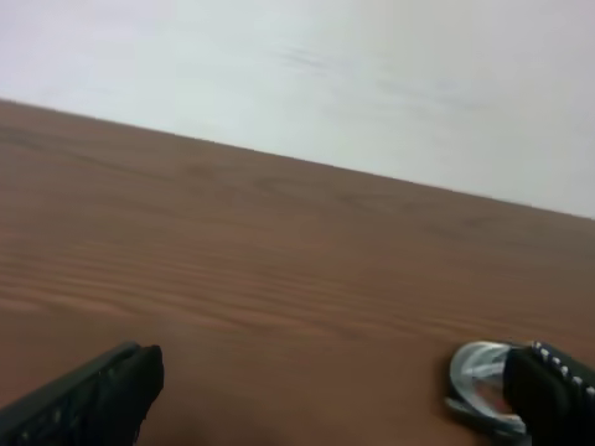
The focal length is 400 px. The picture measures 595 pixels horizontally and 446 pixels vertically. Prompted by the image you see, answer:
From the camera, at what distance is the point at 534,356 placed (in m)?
0.087

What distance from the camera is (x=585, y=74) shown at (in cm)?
59.0

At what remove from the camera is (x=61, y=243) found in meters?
0.354

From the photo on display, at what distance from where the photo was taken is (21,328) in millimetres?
279

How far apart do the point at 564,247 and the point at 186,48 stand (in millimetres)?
627

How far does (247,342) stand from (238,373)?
1.14 inches

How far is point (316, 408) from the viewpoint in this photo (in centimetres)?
27.6

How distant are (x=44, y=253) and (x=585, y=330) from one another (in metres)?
0.545

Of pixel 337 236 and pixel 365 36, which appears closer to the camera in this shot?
pixel 337 236

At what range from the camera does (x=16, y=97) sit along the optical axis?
55.6cm

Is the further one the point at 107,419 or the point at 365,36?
the point at 365,36

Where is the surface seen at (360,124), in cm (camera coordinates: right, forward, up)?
(9.5, 60.1, 14.8)

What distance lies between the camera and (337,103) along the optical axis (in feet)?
1.909

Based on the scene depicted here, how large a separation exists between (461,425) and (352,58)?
0.464 metres

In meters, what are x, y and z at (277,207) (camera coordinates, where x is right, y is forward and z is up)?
(-0.023, 0.490, 0.019)

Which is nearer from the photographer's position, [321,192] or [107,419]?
[107,419]

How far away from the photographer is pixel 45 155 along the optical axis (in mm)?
463

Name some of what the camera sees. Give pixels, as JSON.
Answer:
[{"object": "cables", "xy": [475, 379]}]
